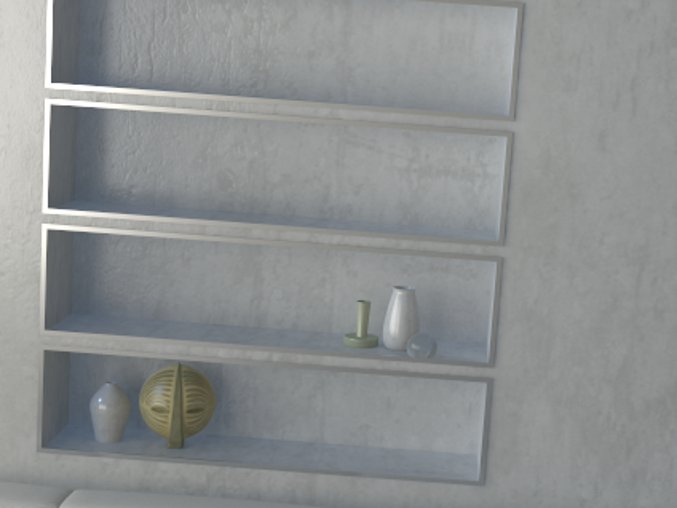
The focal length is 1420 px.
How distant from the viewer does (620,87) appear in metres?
2.78

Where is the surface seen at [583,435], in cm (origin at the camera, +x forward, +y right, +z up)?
(289, 50, -37)

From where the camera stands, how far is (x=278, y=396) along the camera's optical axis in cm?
315

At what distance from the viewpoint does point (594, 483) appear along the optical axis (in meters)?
2.90

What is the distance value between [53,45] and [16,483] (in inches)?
34.7

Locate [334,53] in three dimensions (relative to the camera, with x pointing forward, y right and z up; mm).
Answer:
(3023, -7, 425)

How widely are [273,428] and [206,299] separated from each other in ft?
1.07

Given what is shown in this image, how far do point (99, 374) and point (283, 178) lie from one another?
1.98ft

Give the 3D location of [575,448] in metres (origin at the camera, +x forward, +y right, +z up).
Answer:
(2.89, 0.49, -0.40)

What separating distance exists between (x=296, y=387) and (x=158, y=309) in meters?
0.35

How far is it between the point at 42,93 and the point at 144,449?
77 centimetres

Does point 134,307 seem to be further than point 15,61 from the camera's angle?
Yes

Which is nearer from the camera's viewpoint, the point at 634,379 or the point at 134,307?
the point at 634,379

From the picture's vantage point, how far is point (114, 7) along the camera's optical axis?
120 inches

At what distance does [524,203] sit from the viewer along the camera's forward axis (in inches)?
111

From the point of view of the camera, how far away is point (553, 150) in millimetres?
2806

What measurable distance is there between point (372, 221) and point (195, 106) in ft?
1.57

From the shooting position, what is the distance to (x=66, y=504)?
2.77m

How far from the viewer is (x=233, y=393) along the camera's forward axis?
3150 mm

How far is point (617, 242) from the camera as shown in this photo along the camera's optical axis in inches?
111
